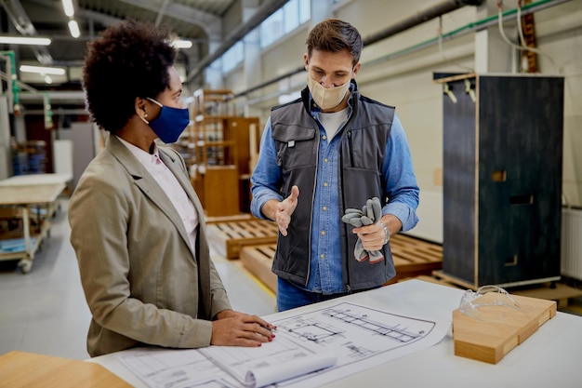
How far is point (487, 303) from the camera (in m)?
1.501
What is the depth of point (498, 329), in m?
1.336
